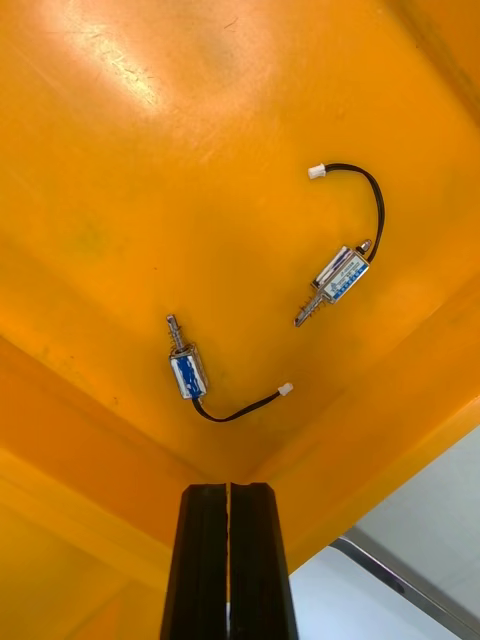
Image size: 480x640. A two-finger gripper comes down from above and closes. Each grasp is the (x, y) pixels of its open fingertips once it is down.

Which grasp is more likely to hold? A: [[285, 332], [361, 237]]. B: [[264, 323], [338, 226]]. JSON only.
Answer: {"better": "A", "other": "slips"}

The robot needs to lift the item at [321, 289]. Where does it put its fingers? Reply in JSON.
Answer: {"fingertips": [[298, 269], [345, 303]]}

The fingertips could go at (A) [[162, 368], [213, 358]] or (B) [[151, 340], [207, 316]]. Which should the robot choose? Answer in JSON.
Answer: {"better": "A", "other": "slips"}

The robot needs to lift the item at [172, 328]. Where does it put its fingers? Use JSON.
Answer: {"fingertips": [[153, 362], [215, 344]]}

